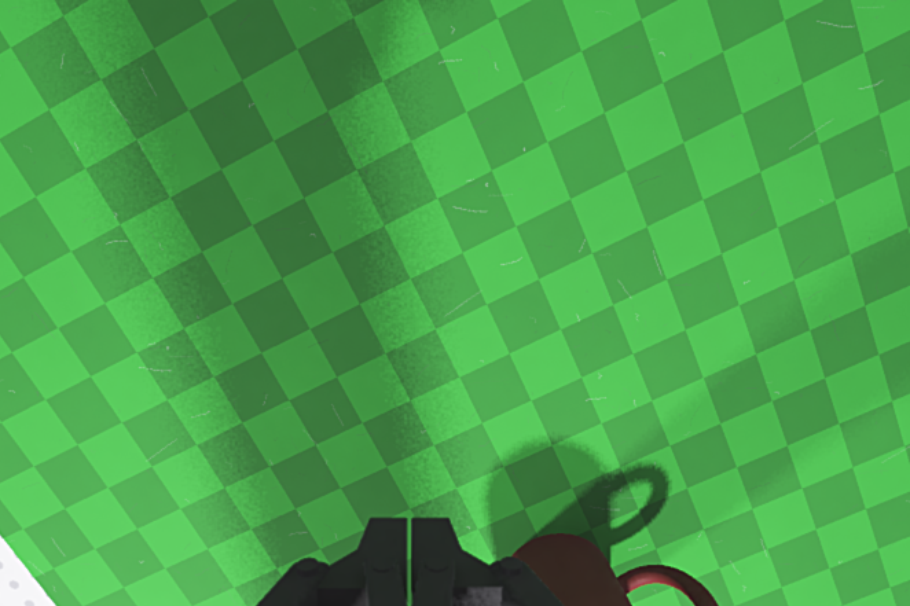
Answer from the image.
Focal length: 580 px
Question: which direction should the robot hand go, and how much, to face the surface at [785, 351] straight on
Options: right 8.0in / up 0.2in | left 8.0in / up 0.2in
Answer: right 8.0in / up 0.2in

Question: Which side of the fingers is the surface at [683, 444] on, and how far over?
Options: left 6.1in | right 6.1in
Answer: right 6.1in

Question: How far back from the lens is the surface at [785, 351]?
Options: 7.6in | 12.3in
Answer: 12.3in

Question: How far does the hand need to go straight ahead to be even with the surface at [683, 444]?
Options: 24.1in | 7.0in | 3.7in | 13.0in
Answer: 7.0in

